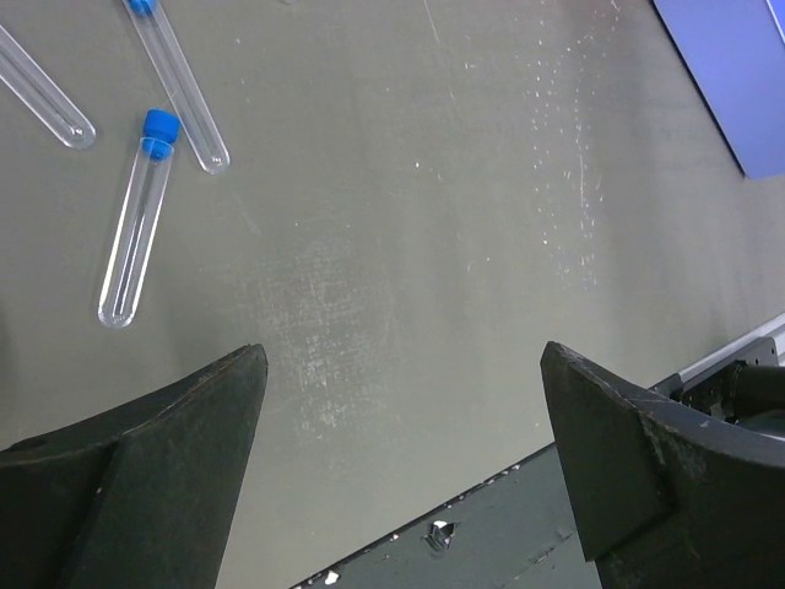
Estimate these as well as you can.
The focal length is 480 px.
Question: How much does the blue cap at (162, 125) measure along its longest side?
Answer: 0.8 in.

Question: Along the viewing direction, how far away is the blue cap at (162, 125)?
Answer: 7.5 in.

